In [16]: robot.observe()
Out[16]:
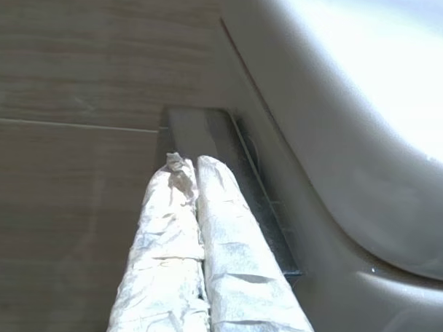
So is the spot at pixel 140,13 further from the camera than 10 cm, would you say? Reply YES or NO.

YES

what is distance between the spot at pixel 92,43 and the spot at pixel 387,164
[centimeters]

25.6 cm

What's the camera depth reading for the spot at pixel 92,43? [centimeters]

31.1 cm

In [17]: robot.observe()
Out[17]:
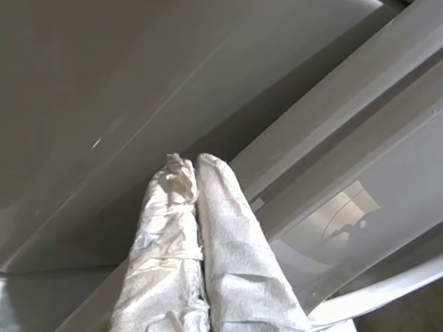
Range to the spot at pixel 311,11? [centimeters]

15.7 cm

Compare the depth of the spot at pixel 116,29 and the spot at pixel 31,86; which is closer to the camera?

The spot at pixel 116,29

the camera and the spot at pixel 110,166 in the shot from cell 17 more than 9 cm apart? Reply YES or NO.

YES

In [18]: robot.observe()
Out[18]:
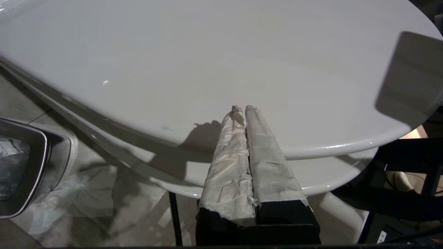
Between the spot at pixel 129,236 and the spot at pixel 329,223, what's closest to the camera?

The spot at pixel 329,223

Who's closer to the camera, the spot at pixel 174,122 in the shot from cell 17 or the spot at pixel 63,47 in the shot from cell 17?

The spot at pixel 174,122 in the shot from cell 17

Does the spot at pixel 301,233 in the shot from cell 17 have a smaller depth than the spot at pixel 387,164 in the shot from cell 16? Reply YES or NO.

NO

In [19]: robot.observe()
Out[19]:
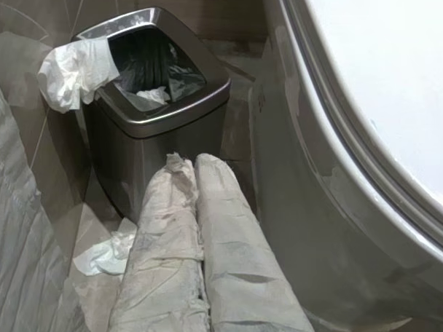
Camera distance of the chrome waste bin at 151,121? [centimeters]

61.2 cm

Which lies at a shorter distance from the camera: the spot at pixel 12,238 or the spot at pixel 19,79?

The spot at pixel 12,238

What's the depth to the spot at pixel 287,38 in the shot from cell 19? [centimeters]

56.5 cm

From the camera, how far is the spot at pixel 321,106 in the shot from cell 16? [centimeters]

11.8 cm

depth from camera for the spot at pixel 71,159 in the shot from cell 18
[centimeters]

70.6 cm

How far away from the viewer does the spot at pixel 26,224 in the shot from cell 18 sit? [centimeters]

64.5 cm

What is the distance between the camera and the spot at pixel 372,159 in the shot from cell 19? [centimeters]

42.7 cm

